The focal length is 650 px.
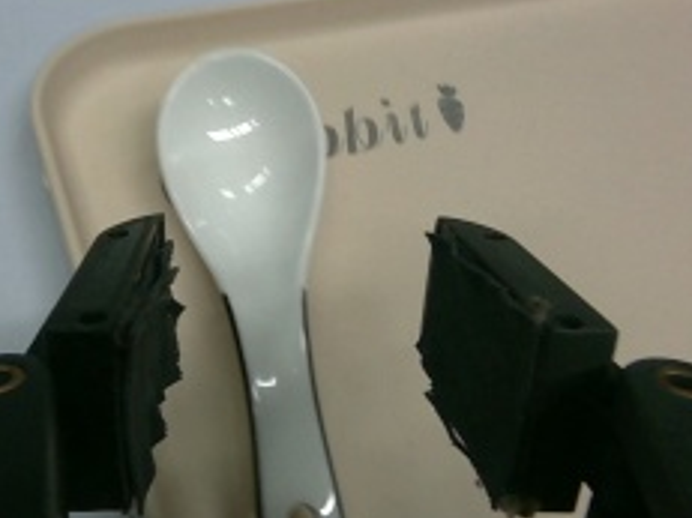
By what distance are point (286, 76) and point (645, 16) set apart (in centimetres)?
15.9

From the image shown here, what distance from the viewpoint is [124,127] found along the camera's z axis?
6.86 inches

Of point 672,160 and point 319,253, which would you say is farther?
point 672,160

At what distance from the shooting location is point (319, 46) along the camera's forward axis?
0.692ft

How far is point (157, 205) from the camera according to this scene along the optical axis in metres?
0.165

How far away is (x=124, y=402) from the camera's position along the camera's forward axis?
2.89 inches

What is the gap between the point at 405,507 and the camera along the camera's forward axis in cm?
14.5

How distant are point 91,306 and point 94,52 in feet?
0.420

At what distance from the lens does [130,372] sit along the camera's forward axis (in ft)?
0.244

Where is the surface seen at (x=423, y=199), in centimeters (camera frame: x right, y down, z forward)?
(2.1, -1.7, 19.0)

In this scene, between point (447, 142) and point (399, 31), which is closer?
point (447, 142)

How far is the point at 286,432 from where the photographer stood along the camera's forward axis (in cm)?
14.5

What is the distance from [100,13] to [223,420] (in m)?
0.142

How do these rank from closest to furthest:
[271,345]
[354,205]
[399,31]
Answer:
[271,345] → [354,205] → [399,31]

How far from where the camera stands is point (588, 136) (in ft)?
0.728

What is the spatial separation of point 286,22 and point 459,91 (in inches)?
2.38

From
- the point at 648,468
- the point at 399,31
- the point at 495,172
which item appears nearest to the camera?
the point at 648,468

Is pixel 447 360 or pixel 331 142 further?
pixel 331 142

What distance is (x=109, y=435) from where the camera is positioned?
0.243 ft

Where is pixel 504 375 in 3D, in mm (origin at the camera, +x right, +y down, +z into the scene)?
(19, 14, 85)

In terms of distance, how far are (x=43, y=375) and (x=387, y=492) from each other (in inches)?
3.81

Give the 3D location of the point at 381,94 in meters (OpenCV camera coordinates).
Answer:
(0.011, -0.052, 0.207)
